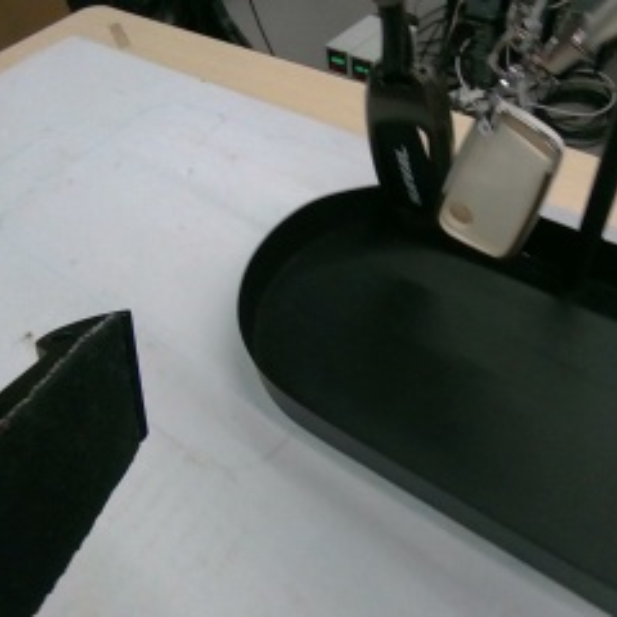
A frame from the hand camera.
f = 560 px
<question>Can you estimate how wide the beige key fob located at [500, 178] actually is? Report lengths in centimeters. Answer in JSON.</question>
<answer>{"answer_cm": 4.1}</answer>
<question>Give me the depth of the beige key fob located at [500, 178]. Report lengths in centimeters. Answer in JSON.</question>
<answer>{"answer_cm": 22.0}</answer>
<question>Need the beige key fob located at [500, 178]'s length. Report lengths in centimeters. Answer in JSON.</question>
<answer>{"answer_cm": 6.0}</answer>
